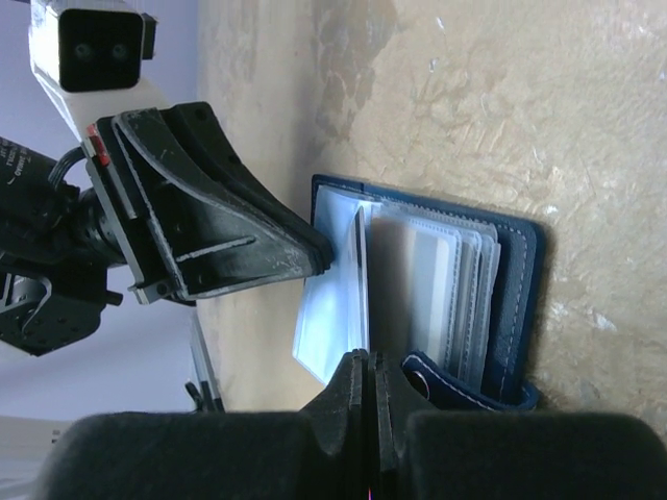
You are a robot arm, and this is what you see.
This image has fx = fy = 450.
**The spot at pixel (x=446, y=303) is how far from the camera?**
14.0 cm.

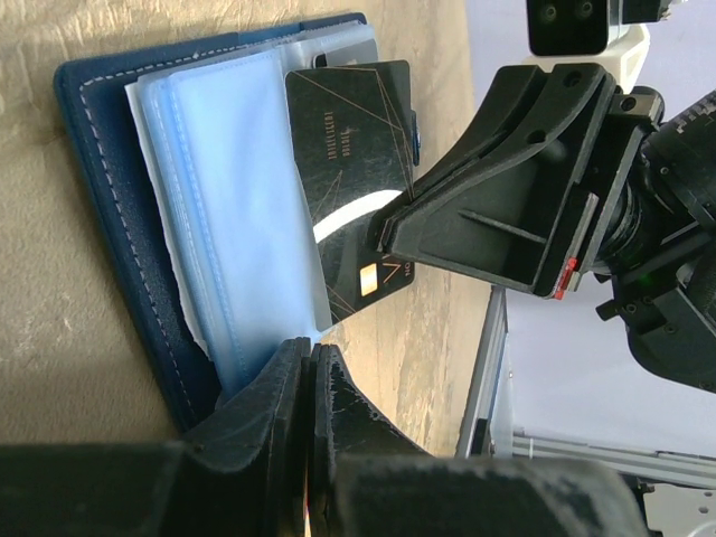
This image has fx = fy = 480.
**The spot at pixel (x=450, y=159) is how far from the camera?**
20.6 cm.

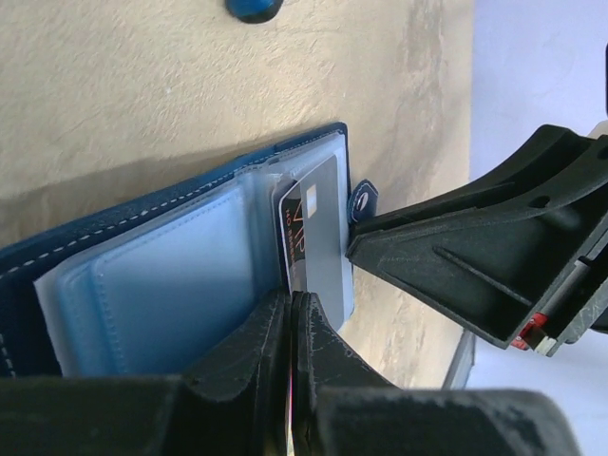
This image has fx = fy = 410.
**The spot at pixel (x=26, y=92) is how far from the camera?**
8.4 cm.

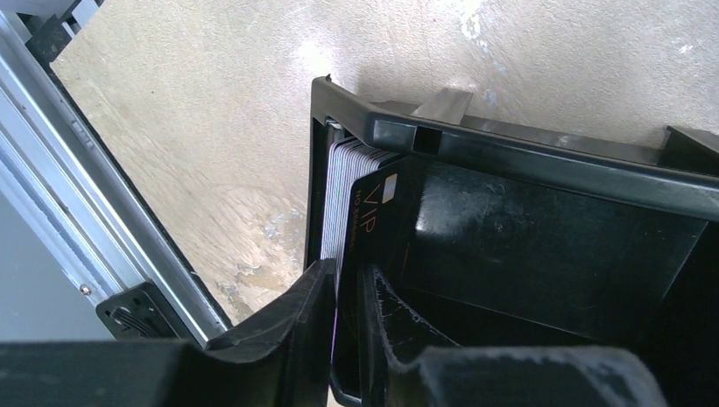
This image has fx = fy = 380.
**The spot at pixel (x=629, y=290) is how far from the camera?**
16.8 cm.

